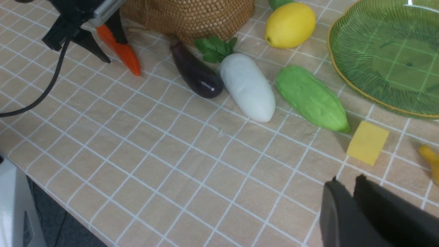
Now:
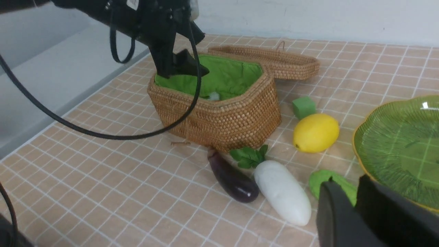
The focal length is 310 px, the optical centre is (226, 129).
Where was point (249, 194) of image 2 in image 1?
[213, 89]
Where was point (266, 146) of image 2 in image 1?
[235, 39]
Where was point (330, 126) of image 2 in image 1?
[307, 17]
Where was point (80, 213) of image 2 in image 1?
[26, 103]
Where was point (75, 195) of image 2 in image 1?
[20, 82]
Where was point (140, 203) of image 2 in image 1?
[94, 94]
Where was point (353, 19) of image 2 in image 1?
out of view
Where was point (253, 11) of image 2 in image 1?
out of view
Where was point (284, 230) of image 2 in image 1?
[246, 126]
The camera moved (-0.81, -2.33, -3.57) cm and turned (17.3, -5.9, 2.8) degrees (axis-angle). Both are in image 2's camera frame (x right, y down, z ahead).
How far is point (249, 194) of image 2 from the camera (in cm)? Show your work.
In image 1: (213, 89)
Lens distortion: small
Corrected for the turn = (213, 89) rotated by (-17.3, 5.9, -2.8) degrees = (246, 183)
Disparity in y = 183 − 194 = -11 px
Pixels from centre = 183 − 129 = 54 px
Depth = (focal length × move down − pixels from centre × move ahead) ÷ disparity = (310 × (-2.33) − 54 × (-3.57)) ÷ (-11) = (-722.3 − (-192.78)) ÷ (-11) = -529.52 ÷ (-11) = 48.1 cm
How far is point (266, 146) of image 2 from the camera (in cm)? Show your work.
In image 1: (235, 39)
Lens distortion: small
Corrected for the turn = (235, 39) rotated by (-17.3, 5.9, -2.8) degrees = (264, 134)
Disparity in y = 134 − 146 = -12 px
Pixels from centre = 134 − 129 = 5 px
Depth = (focal length × move down − pixels from centre × move ahead) ÷ disparity = (310 × (-2.33) − 5 × (-3.57)) ÷ (-12) = (-722.3 − (-17.85)) ÷ (-12) = -704.45 ÷ (-12) = 58.7 cm
